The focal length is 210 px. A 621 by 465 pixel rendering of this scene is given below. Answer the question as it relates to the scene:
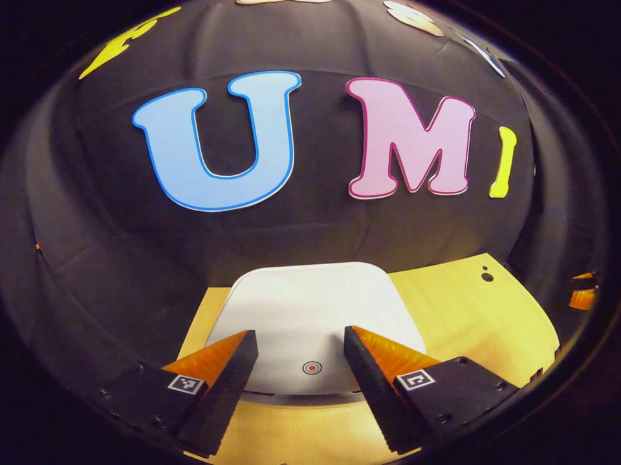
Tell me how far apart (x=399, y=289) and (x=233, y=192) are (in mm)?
564

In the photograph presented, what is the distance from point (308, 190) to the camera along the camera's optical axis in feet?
1.38

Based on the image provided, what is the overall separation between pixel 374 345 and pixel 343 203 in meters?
0.38

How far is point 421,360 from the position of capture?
77 millimetres

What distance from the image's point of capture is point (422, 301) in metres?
0.53

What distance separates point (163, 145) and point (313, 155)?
29.7 centimetres

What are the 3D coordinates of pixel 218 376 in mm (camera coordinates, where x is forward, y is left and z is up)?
(68, 42, -78)

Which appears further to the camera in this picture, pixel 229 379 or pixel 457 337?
pixel 457 337

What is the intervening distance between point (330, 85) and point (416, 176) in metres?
0.29

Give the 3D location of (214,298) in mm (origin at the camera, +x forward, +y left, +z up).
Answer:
(598, 315, -245)

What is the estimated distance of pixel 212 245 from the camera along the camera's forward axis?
0.47 metres

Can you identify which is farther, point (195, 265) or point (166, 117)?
point (195, 265)

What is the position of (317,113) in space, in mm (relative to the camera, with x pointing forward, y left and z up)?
(327, -16, 252)

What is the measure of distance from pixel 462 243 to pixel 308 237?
56.5cm

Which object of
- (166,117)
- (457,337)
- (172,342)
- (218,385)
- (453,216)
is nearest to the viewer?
(218,385)

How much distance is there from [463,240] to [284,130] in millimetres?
683

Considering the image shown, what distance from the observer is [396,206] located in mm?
471

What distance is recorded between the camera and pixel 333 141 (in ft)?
1.19

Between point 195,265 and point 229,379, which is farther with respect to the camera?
point 195,265

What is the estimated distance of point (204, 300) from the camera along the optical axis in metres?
0.59

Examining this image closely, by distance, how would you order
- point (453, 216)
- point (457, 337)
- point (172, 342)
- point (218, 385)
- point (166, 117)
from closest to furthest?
1. point (218, 385)
2. point (166, 117)
3. point (457, 337)
4. point (453, 216)
5. point (172, 342)

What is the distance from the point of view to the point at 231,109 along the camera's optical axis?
0.29m

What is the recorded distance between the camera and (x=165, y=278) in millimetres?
514
